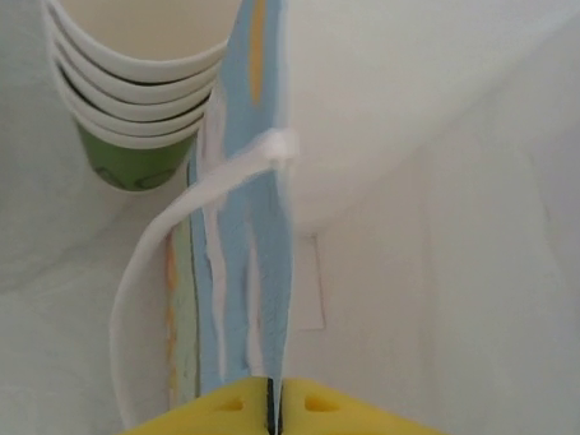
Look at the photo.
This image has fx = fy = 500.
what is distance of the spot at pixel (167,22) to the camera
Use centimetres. 26.9 cm from the camera.
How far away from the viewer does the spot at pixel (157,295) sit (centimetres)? Close to 32.5 cm.
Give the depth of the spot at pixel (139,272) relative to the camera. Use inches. Depth: 12.6 in.
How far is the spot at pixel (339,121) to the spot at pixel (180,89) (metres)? 0.069 m
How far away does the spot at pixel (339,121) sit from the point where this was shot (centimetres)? 20.7 cm from the camera.
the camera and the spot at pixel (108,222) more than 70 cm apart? No
